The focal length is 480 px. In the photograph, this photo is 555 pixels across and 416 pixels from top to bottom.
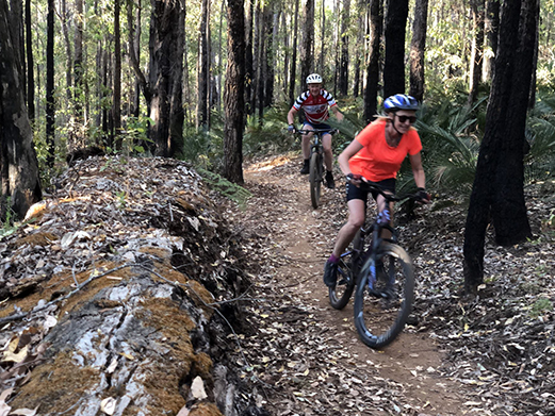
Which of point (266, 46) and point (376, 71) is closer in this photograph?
point (376, 71)

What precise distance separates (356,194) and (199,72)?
2386cm

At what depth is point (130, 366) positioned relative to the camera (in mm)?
2234

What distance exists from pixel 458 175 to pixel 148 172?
13.3 feet

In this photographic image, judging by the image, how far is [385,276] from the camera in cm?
457

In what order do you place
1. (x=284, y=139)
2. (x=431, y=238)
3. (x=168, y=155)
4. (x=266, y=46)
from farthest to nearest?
(x=266, y=46) > (x=284, y=139) > (x=168, y=155) > (x=431, y=238)

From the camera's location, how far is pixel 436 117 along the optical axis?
830 cm

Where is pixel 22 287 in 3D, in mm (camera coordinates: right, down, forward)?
(-1536, 481, 2929)

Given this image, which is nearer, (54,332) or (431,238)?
(54,332)

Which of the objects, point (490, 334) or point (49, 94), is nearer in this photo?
point (490, 334)

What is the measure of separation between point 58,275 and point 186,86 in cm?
3945

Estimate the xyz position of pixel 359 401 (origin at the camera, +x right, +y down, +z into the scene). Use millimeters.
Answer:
(613, 1449, 3651)

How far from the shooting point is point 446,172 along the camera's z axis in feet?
21.1

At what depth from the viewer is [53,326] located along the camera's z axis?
251 centimetres

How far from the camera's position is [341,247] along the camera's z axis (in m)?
5.23

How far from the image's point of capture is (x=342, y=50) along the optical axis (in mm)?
33314

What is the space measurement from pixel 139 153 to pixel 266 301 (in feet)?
17.3

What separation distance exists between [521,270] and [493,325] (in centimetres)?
92

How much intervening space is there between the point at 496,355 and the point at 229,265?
2.70 m

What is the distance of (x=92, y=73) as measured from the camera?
72.4ft

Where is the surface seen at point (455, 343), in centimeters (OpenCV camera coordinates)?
(166, 127, 456)

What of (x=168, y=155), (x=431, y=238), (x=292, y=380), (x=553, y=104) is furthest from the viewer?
(x=168, y=155)

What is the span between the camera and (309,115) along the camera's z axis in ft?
31.0
